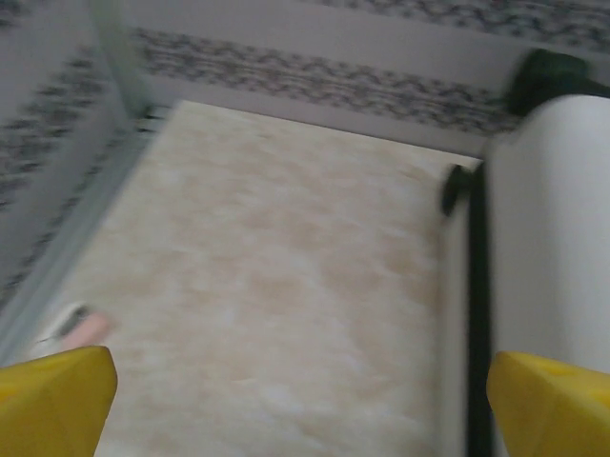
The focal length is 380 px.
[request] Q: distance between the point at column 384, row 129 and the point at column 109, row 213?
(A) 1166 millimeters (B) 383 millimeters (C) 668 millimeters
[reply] B
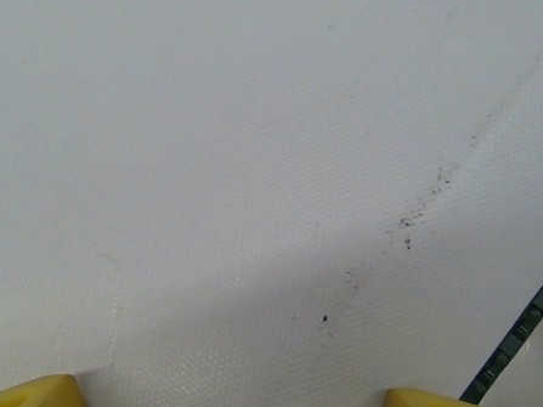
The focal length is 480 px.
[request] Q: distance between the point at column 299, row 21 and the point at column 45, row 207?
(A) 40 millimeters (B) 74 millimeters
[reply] B
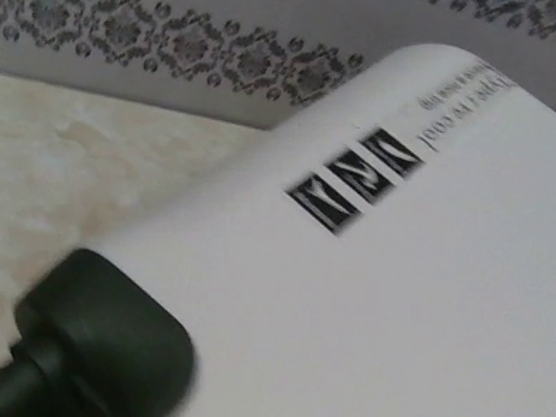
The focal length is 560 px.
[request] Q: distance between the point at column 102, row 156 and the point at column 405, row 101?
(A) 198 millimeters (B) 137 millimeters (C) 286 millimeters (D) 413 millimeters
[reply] C
